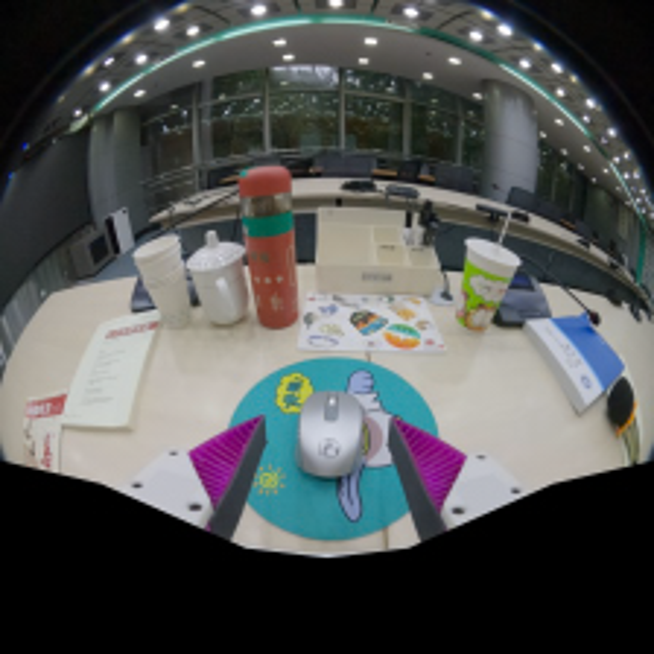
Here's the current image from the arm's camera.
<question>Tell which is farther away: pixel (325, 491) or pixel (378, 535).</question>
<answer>Pixel (325, 491)</answer>
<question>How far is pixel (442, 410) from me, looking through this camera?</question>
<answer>~0.261 m</answer>
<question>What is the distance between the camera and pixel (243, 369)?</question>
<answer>~0.314 m</answer>
